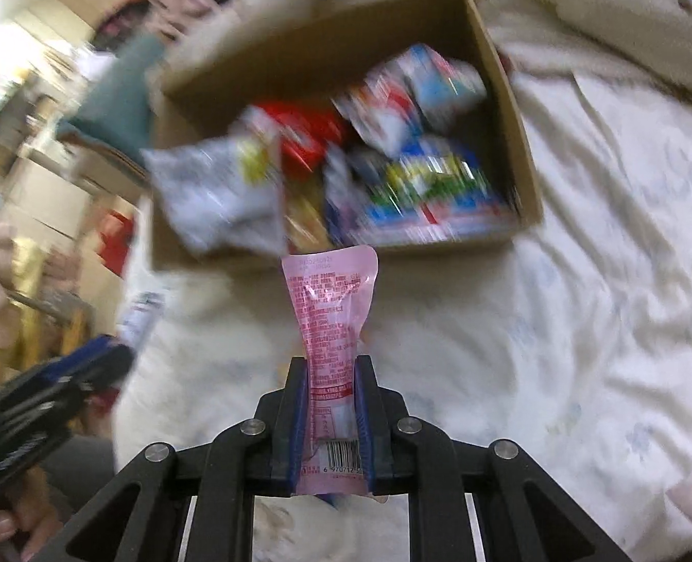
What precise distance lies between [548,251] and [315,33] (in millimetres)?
251

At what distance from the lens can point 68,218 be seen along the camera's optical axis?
70.74 inches

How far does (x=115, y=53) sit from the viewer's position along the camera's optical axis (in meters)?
0.54

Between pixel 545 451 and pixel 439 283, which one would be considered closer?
pixel 545 451

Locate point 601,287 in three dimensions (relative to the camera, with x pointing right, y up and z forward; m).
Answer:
(0.190, -0.004, 0.179)

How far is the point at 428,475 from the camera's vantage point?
59mm

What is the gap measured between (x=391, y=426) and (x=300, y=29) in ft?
0.87

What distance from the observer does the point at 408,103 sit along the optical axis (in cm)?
18.8

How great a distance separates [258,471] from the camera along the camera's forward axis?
0.06 metres

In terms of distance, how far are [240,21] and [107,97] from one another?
1.080ft

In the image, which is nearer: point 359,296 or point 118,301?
point 359,296

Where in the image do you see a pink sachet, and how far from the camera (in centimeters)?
(330,304), 13.2 centimeters

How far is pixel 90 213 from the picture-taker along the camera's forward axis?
2.00 m

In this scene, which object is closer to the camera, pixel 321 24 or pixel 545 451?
pixel 545 451

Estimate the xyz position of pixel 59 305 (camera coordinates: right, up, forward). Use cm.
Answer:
(-145.9, -11.9, 112.6)

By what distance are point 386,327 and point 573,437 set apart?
0.17 m

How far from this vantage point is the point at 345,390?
0.396ft

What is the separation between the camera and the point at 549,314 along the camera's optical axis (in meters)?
0.20
